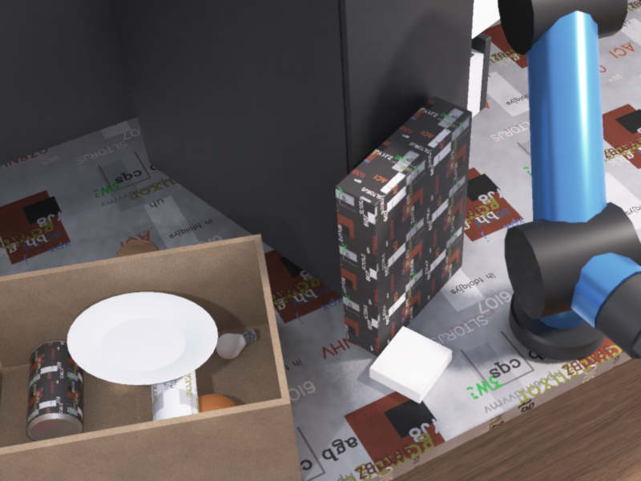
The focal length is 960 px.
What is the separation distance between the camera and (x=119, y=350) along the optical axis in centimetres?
113.9

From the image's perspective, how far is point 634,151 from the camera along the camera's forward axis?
153.3cm

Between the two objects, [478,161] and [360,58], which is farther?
[478,161]

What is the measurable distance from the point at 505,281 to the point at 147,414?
52.6 centimetres

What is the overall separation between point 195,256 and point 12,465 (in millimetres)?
334

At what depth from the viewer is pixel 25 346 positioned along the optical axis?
1.282m

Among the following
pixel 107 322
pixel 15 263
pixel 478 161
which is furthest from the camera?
pixel 478 161

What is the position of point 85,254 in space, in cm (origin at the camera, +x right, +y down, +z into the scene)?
(-35.4, 2.1, 144.8)

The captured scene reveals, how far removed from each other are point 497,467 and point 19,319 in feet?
3.418

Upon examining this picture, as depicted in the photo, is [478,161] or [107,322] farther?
[478,161]

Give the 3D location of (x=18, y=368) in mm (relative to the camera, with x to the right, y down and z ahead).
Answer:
(-409, 173, 1304)

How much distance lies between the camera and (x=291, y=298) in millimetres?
1364

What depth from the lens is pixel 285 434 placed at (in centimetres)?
107.9

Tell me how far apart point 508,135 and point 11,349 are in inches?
33.06

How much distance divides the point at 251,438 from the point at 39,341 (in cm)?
37.0

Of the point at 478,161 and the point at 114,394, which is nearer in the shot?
the point at 114,394

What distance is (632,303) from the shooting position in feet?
3.008

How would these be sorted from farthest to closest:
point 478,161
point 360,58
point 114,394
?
point 478,161 → point 114,394 → point 360,58

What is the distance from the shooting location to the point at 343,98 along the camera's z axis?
108.6cm

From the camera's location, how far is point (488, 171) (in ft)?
4.990

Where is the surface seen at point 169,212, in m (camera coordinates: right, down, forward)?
(-0.235, -0.043, 1.499)

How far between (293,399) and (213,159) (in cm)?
38.1

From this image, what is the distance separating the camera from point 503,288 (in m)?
1.353
